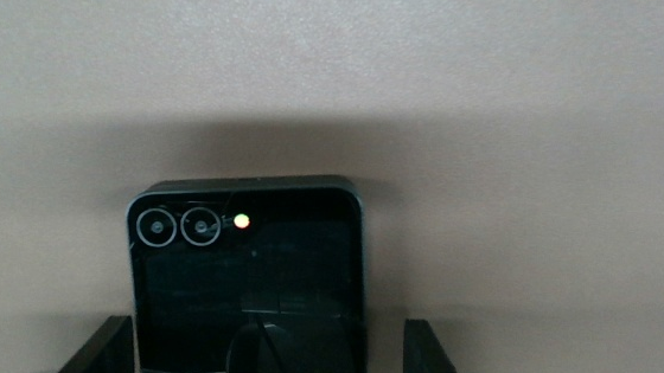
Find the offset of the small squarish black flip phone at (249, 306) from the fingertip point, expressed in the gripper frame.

0.2 inches left; 0.8 inches up; 1.1 inches back

